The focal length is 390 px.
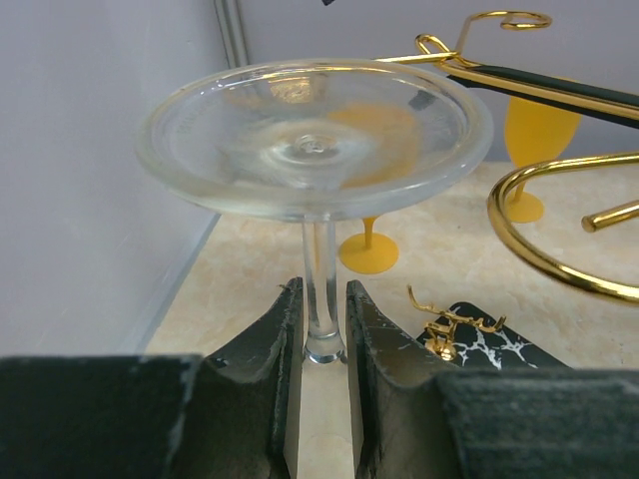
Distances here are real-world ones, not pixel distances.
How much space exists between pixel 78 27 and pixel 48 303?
0.251 meters

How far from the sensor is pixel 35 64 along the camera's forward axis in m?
0.314

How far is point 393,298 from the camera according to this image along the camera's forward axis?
44.3 cm

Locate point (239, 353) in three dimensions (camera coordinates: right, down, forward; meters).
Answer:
(-0.018, 0.024, 0.081)

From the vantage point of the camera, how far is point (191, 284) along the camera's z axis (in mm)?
486

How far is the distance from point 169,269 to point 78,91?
23.0cm

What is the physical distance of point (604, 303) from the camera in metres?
0.414

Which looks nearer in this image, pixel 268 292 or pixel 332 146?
pixel 332 146

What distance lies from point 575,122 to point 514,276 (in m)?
0.186

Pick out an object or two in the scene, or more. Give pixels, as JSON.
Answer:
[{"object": "clear wine glass", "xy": [311, 140]}]

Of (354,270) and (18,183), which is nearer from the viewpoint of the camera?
(18,183)

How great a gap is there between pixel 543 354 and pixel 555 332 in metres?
0.051

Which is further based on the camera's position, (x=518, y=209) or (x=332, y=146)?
(x=518, y=209)

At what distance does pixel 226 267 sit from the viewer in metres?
0.503

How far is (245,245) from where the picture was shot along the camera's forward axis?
53.2 centimetres

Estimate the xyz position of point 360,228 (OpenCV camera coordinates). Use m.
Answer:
(0.050, -0.017, 0.540)

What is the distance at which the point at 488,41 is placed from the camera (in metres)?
0.575

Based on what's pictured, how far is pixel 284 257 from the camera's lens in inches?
19.97
